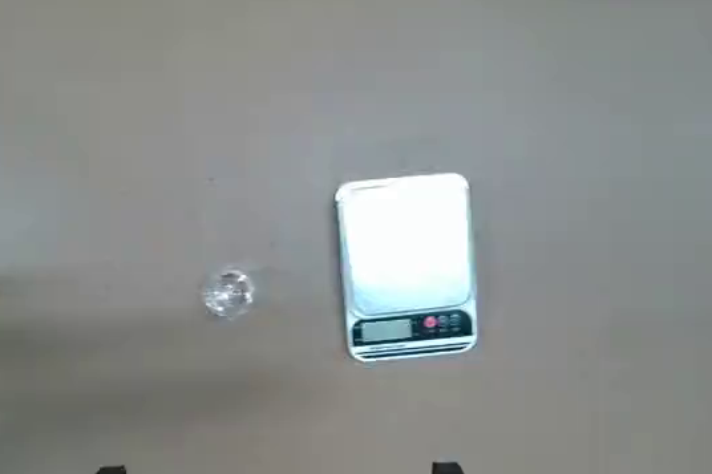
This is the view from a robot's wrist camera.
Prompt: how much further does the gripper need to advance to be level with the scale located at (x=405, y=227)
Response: 41.5 centimetres

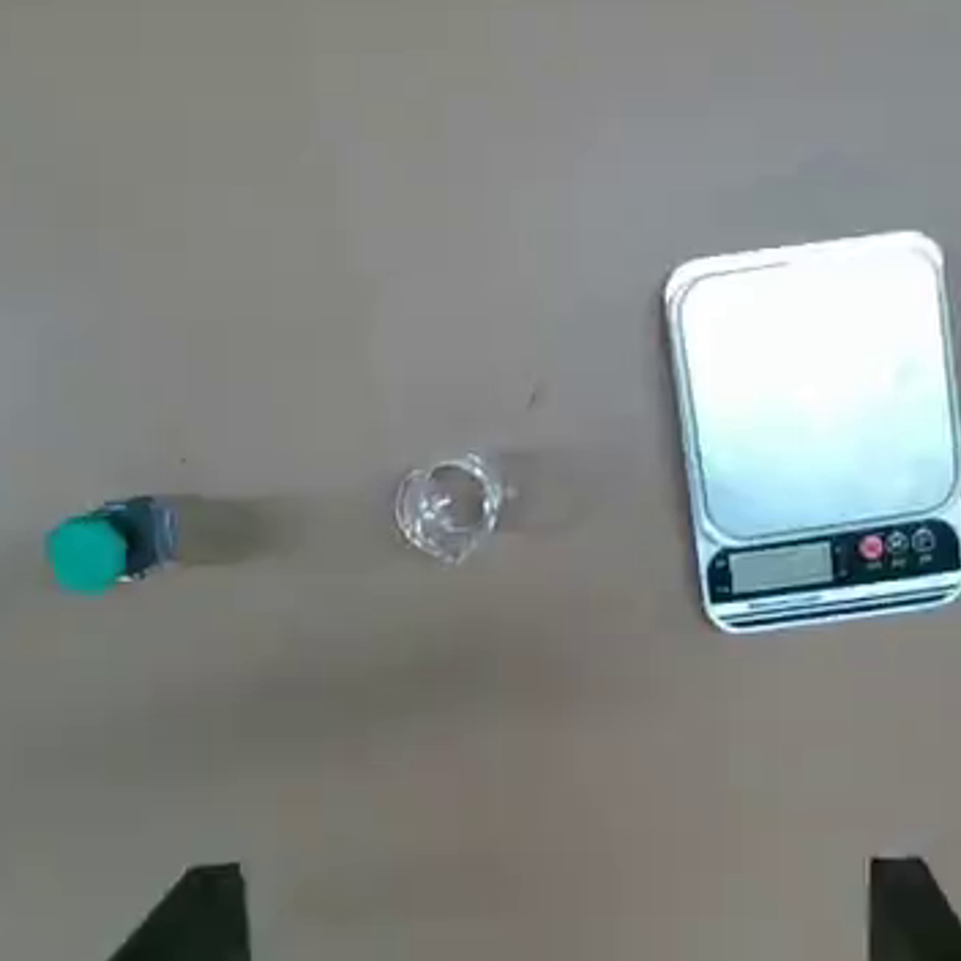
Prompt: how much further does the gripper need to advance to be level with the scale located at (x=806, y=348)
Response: 40.3 centimetres

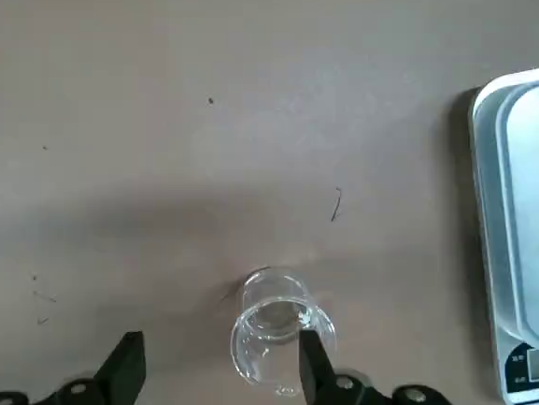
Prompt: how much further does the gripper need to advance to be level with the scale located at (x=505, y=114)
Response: 3.8 centimetres

